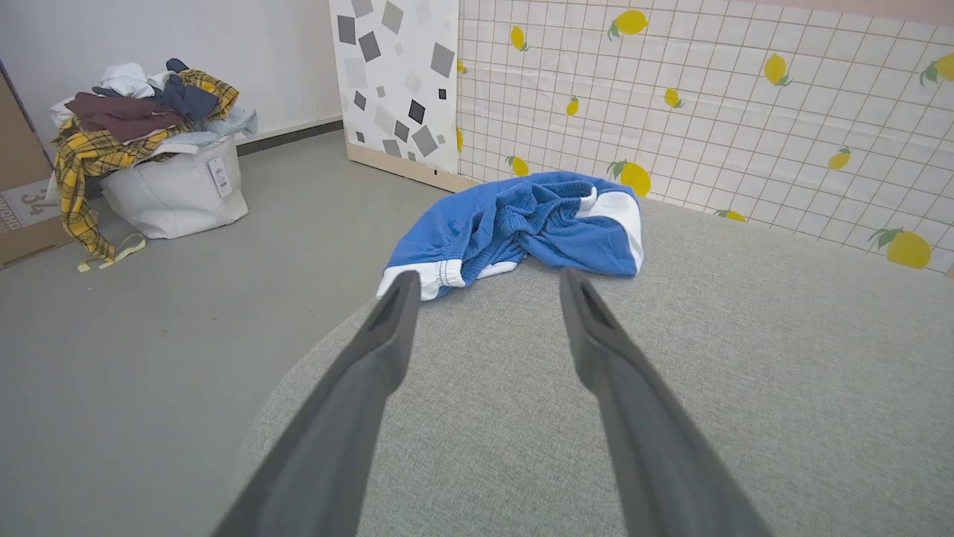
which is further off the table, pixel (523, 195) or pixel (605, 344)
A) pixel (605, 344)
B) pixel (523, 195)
A
